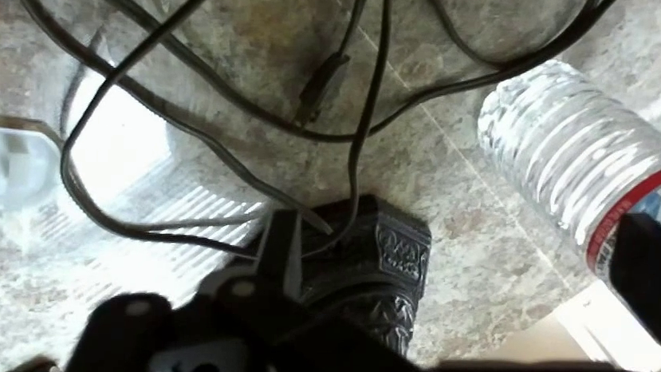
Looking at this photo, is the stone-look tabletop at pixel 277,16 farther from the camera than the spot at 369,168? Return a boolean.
False
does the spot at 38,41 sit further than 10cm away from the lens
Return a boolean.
True
